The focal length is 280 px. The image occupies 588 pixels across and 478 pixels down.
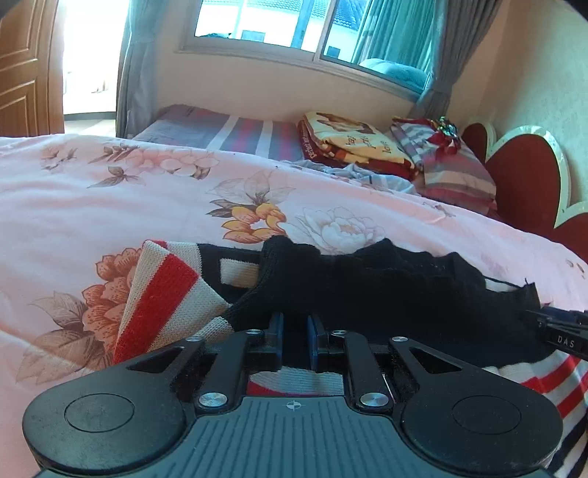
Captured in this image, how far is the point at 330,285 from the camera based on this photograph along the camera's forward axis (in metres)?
0.171

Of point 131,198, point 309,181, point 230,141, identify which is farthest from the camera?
point 230,141

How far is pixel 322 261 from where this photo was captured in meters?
0.185

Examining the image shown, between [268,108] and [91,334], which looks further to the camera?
[268,108]

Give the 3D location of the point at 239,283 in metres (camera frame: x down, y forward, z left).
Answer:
(0.018, 0.169, 0.034)

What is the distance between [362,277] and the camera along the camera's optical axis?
18.9cm

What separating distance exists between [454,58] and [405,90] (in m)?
0.442

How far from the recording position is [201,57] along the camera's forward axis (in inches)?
49.64

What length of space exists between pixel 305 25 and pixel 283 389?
198.8cm

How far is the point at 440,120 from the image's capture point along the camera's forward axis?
1.338 m

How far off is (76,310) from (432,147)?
1391 mm

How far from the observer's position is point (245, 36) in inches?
54.35

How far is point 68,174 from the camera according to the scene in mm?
225

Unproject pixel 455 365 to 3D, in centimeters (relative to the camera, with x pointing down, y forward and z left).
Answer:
(3.6, 7.3, -5.2)

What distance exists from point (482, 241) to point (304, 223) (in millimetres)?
272

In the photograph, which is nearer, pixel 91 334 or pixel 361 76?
pixel 91 334

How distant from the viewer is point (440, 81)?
131.9 cm

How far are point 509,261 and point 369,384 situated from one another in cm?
38.9

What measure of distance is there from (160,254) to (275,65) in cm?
165.2

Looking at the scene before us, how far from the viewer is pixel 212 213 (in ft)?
0.765

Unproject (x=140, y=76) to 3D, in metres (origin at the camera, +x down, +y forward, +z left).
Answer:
(-1.047, 1.170, 0.909)

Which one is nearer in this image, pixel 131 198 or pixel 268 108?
pixel 131 198

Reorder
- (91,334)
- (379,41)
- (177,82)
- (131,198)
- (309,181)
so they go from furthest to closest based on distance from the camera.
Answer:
(379,41)
(177,82)
(309,181)
(131,198)
(91,334)
